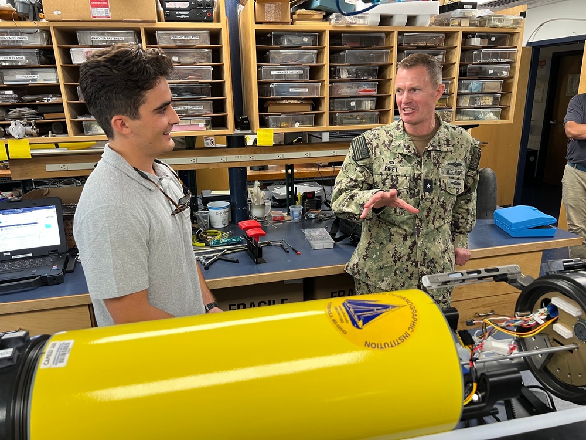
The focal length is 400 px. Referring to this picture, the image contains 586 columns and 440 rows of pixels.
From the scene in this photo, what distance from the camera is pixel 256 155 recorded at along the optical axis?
2.24 m

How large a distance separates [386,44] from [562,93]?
5.60m

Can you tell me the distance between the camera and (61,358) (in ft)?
1.94

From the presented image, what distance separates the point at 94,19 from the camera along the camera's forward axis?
5.95 ft

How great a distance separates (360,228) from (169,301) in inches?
51.0

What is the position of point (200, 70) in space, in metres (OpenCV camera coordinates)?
(-0.47, -0.76, 2.04)

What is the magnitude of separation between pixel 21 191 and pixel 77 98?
991mm

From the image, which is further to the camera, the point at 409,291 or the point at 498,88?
the point at 498,88

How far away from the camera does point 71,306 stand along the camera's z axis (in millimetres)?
1698

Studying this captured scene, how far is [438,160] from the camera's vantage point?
1661 millimetres

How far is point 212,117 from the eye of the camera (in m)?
2.18

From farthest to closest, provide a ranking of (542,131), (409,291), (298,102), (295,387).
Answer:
1. (542,131)
2. (298,102)
3. (409,291)
4. (295,387)

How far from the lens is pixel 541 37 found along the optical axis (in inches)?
215

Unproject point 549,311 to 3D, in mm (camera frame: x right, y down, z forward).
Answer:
(524, 186, 815)

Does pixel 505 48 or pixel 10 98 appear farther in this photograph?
pixel 505 48

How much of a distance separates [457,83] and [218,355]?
2290mm

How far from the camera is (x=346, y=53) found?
218cm

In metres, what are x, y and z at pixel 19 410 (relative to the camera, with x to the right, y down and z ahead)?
(-0.37, 0.26, 0.54)

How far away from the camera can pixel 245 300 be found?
2.15 metres

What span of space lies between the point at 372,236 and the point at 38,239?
1596 millimetres

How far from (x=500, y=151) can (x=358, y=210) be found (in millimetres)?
4236

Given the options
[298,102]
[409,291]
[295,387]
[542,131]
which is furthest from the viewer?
[542,131]

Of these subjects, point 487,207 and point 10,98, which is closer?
point 10,98
